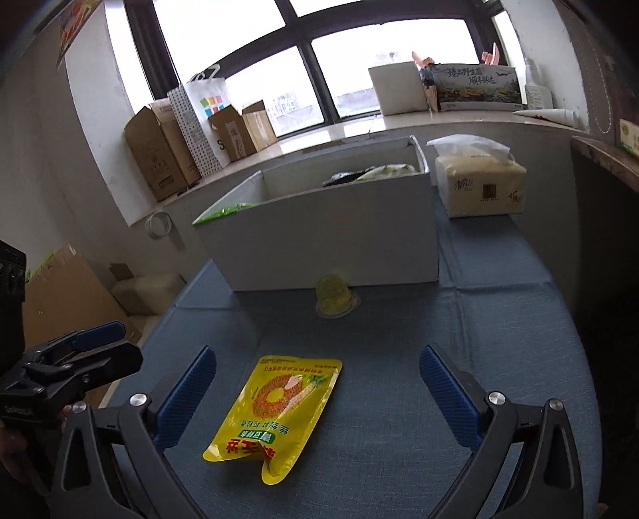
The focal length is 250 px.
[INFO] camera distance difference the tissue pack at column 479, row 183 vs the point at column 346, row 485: 147 millimetres
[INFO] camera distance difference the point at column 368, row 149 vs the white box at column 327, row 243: 100 millimetres
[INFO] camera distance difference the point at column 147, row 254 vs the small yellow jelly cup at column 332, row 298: 573 millimetres
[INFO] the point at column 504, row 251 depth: 234 millimetres
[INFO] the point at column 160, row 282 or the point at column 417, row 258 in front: the point at column 417, row 258
